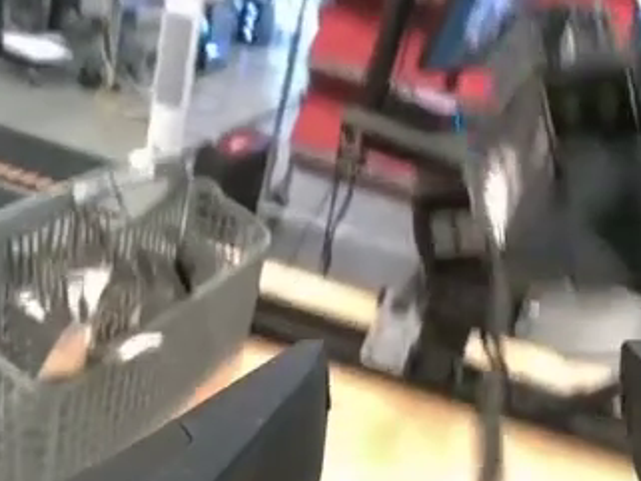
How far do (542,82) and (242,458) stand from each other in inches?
10.66

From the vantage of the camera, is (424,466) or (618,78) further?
(424,466)

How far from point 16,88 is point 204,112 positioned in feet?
3.774

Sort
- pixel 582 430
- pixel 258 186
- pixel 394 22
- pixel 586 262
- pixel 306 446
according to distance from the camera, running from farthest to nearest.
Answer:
pixel 258 186 > pixel 394 22 > pixel 582 430 > pixel 586 262 > pixel 306 446

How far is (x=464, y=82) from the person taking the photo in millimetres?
1265

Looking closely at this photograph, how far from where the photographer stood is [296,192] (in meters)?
2.903

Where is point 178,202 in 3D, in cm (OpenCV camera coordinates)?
(-12.7, -3.5, 62.8)

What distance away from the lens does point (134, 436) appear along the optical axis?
1.791 ft

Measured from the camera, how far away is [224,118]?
3927 mm

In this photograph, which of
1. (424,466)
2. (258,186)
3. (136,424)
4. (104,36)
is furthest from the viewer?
(104,36)

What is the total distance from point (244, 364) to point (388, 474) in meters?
0.199

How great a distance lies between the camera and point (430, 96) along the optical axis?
1.257 meters

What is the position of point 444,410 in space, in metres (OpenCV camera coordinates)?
(0.137, 0.188, 0.699)

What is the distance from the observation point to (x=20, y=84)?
14.056 ft

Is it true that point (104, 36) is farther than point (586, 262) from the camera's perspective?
Yes

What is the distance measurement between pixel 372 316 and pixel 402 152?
51.6cm

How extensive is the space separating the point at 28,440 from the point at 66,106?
400.8 cm

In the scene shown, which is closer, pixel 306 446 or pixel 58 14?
pixel 306 446

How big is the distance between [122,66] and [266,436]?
483.7 cm

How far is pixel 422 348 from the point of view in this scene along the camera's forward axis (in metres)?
0.716

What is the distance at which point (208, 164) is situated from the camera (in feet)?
8.924

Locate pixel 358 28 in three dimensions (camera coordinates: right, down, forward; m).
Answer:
(0.155, -0.822, 2.542)

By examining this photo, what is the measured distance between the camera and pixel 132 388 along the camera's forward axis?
1.661ft
